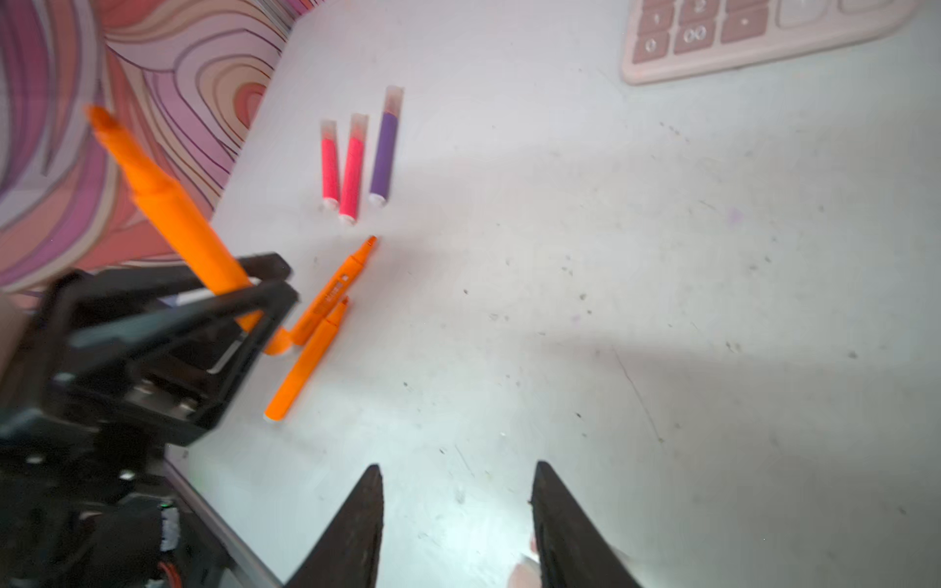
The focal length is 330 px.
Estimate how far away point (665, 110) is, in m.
0.197
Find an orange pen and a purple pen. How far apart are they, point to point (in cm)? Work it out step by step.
Orange pen: at (315, 348), depth ≈ 28.4 cm
Purple pen: at (393, 92), depth ≈ 34.8 cm
Gap across the image ≈ 24.9 cm
Depth gap = 34.8 - 28.4 = 6.4 cm
Straight-line distance = sqrt(gap across the image^2 + depth gap^2) = sqrt(24.9^2 + 6.4^2) = 25.7 cm
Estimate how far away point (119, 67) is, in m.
0.490
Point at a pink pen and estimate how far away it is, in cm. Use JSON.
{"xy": [358, 129], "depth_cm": 36.2}
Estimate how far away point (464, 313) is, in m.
0.227
